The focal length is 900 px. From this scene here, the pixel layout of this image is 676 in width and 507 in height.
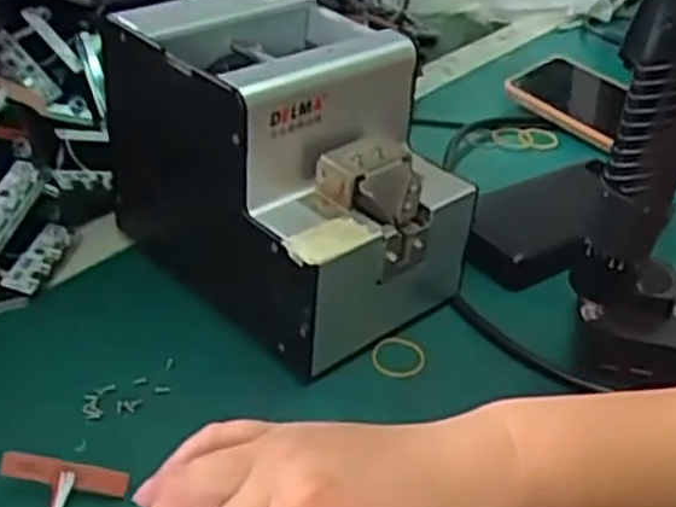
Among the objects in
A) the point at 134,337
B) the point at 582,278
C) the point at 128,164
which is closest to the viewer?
the point at 582,278

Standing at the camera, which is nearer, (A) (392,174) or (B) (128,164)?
(A) (392,174)

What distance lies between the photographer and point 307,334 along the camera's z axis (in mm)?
460

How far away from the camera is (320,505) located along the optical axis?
28.9cm

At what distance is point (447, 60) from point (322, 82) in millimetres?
433

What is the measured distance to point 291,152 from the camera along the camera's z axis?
47.2 centimetres

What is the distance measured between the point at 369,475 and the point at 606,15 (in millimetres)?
876

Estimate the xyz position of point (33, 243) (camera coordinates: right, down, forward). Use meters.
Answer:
(-0.187, -0.006, 0.555)

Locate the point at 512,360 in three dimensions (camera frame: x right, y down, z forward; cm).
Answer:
(9.9, 6.1, 50.8)

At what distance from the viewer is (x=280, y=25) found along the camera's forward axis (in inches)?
21.53

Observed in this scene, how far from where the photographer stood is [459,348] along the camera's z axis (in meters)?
0.51

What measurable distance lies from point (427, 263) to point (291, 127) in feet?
0.37

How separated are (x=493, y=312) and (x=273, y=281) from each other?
14.8 cm

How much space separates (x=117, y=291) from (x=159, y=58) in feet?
0.48

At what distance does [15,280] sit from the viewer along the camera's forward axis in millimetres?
525

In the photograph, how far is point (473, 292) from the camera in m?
0.55

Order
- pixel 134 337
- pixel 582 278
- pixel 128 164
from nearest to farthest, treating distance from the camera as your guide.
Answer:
pixel 582 278 → pixel 134 337 → pixel 128 164

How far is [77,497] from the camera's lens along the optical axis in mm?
402

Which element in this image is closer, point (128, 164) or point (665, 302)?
point (665, 302)

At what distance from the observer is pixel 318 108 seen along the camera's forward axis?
47.4 cm

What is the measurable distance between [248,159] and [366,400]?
5.67 inches

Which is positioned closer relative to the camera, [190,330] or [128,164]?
[190,330]

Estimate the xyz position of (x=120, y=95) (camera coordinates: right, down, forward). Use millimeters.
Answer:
(-130, -94, 542)
